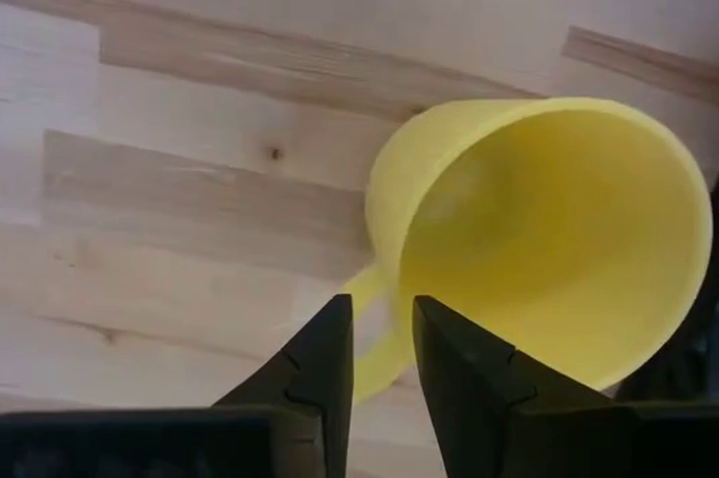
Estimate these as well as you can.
Question: Camera-to-yellow mug range? A rough figure will do. Reply in plain English.
Answer: Close to 18 cm.

Question: What planar nudge makes the fingers point straight at the yellow mug? A rough figure will do. Reply in plain English.
Answer: Go 7 cm to the right and 1 cm up.

